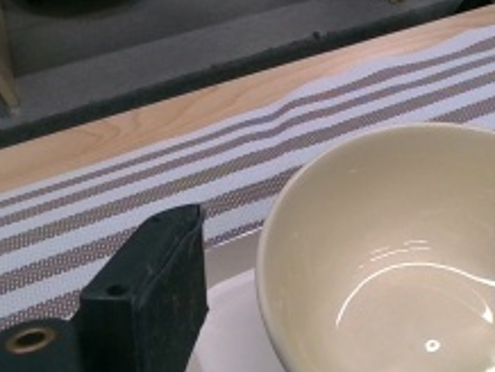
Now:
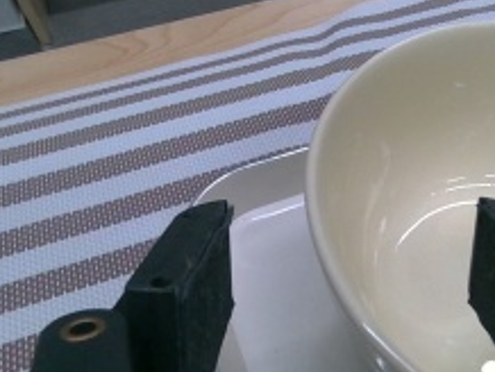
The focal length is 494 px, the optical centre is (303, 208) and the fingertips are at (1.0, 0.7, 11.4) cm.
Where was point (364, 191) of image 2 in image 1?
[306, 268]
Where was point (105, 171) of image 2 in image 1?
[90, 255]
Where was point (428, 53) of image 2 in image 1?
[368, 145]
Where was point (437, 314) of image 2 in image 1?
[377, 362]
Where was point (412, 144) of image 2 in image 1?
[344, 224]
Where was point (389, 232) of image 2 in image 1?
[329, 304]
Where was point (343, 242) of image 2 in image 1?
[291, 319]
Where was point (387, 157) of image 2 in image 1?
[325, 235]
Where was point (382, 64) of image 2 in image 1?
[332, 155]
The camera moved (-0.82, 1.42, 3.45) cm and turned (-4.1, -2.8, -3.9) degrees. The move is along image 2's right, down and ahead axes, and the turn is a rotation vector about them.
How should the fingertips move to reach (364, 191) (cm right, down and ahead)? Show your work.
Same point in image 1: (306, 268)
Lens distortion: small
Corrected for the turn = (306, 268) rotated by (4.1, 2.8, 3.9) degrees = (327, 233)
Parallax in y = 233 - 191 = 42 px
Pixels from centre = 233 - 208 = 25 px
Depth = (focal length * move down - pixels from centre * move ahead) / parallax = (494 * 1.42 - 25 * 3.45) / 42 = (701.48 - 86.25) / 42 = 615.23 / 42 = 14.6 cm
Right of the camera = (x - centre x) * depth / focal length = (364 - 303) * 14.6 / 494 = 1.8 cm
Down from the camera = (y - centre y) * depth / focal length = (191 - 208) * 14.6 / 494 = -0.5 cm
Offset = (right, down, depth) - fingertips = (1.8, -0.5, 14.6) - (1.0, 0.7, 11.4) = (0.8, -1.2, 3.2) cm
Is that point where the fingertips would close? no
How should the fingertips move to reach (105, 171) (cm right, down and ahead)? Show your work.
Same point in image 1: (90, 255)
Lens distortion: small
Corrected for the turn = (90, 255) rotated by (4.1, 2.8, 3.9) degrees = (117, 206)
Parallax in y = 206 - 171 = 35 px
Pixels from centre = 206 - 208 = -2 px
Depth = (focal length * move down - pixels from centre * move ahead) / parallax = (494 * 1.42 - (-2) * 3.45) / 35 = (701.48 - (-6.9)) / 35 = 708.38 / 35 = 20.2 cm
Right of the camera = (x - centre x) * depth / focal length = (105 - 303) * 20.2 / 494 = -8.1 cm
Down from the camera = (y - centre y) * depth / focal length = (171 - 208) * 20.2 / 494 = -1.5 cm
Offset = (right, down, depth) - fingertips = (-8.1, -1.5, 20.2) - (1.0, 0.7, 11.4) = (-9.1, -2.2, 8.8) cm
Is that point where the fingertips would close? no
